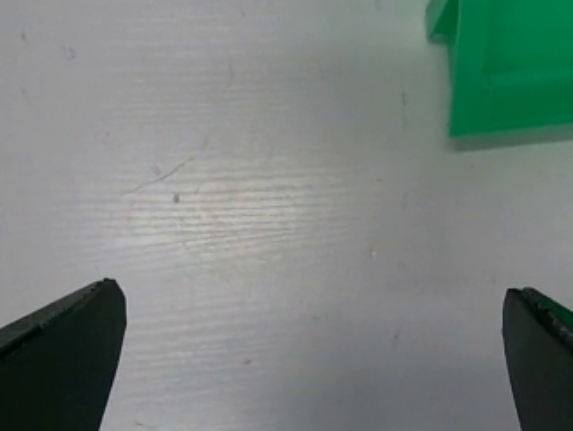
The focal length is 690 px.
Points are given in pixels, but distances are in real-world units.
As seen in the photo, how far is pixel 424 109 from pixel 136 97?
131 millimetres

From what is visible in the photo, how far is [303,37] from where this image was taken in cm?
31.7

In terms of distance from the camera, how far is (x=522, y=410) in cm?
13.3

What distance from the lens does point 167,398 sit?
0.305m

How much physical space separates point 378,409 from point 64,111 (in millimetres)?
193

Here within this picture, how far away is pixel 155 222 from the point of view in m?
0.312

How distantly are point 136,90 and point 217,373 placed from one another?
0.432 feet

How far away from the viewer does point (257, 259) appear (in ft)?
1.013

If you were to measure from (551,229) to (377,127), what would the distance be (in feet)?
0.302

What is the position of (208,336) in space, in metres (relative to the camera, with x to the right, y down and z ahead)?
(-0.034, 0.053, 0.307)

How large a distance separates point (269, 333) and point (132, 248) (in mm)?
71

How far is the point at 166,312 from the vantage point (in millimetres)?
308

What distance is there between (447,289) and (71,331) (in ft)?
0.694

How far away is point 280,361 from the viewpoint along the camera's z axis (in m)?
0.305

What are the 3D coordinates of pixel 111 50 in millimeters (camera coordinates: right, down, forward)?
(-79, -75, 319)

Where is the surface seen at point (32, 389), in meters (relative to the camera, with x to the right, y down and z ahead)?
(-0.039, 0.027, 0.110)

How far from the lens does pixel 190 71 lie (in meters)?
0.317

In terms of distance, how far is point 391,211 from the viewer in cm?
30.9
